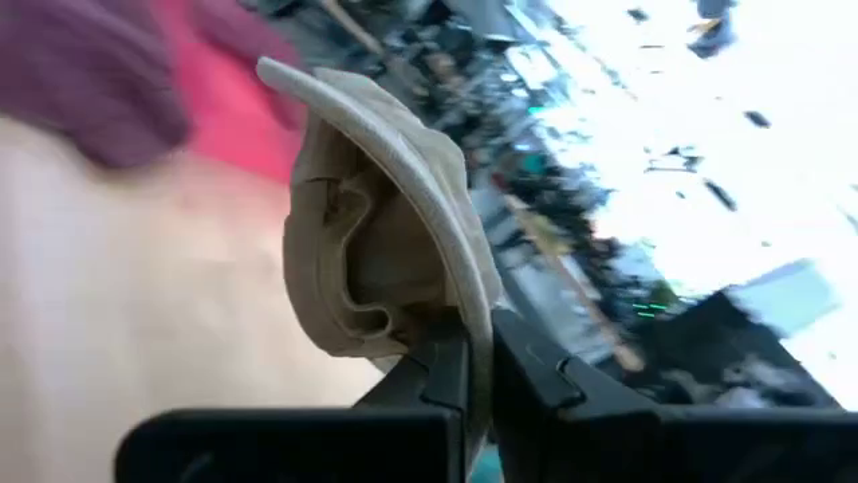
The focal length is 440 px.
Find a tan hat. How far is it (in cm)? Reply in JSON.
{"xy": [389, 255], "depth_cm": 11.2}
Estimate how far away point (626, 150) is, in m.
3.122
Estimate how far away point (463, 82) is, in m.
3.720
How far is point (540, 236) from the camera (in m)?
2.577
